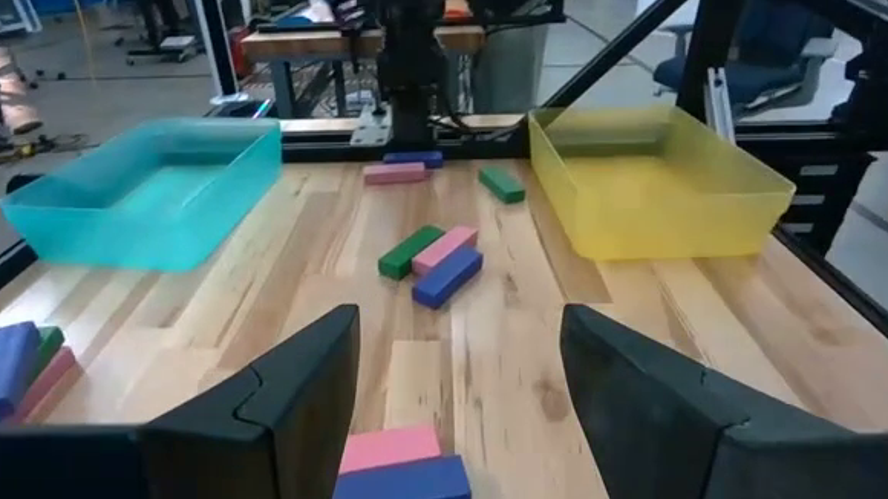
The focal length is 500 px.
Q: Give me the side offset to the green block near (395,260), measured from the fingertips. A rough figure will do. Spell it out.
A: left: thirty-four millimetres
Q: The pink block near (460,236) closer than 200 millimetres to the fingertips?
A: no
Q: Approach-axis distance from fingertips to the green block near (395,260), please. A rough figure will do. Spell it out.
A: three hundred ten millimetres
Q: In a straight line, how far is the blue block near (460,267) from the fingertips? A rough figure will do. Spell it out.
A: three hundred seventeen millimetres
